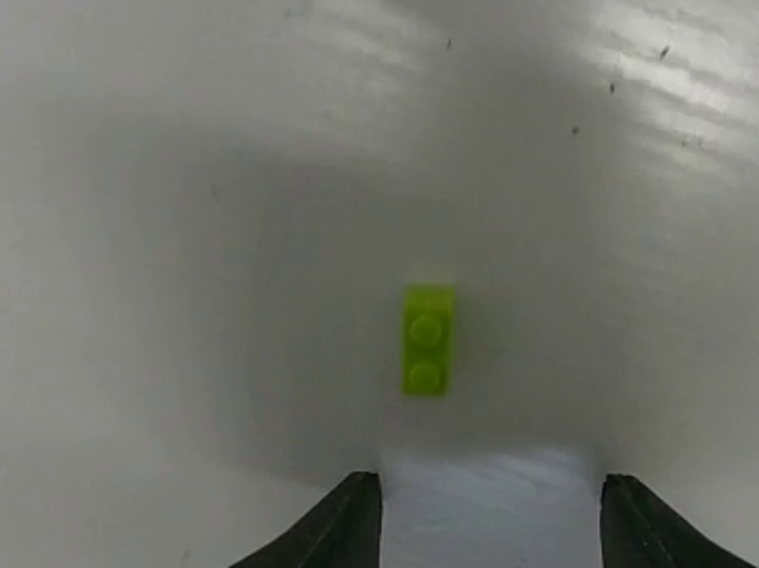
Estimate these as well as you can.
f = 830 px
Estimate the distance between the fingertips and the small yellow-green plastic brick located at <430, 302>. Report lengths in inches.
1.5
